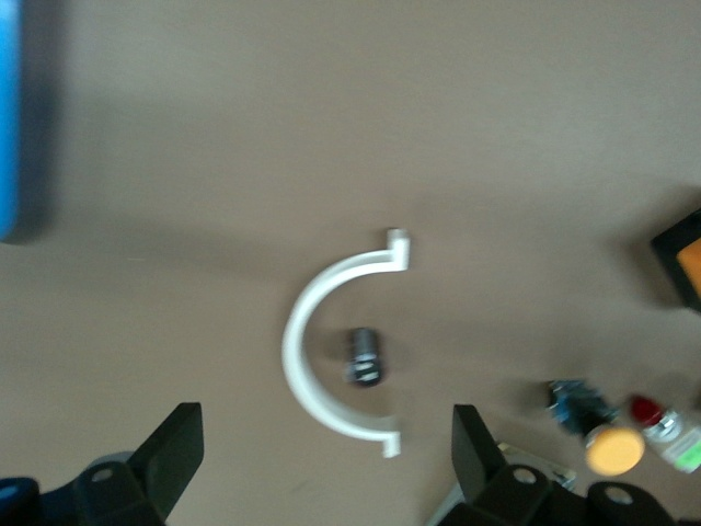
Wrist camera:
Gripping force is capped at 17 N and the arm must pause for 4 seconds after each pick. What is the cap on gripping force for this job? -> 17 N
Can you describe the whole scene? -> A white C-shaped piece lies on a plain grey-beige surface, with a small dark cylinder inside its curve. A blue object is partly visible at the upper left, a black and orange one sits at the right edge, and a few small colourful items are grouped at the lower right. Two black gripper fingers reach in from the bottom.
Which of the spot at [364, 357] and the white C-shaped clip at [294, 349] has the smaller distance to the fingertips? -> Between the white C-shaped clip at [294, 349] and the spot at [364, 357], the end-of-arm tool is nearest to the spot at [364, 357].
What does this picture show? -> A view from above of a plain grey-beige surface with several small objects on it, framed by two black gripper fingers at the bottom.
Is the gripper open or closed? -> It is open.
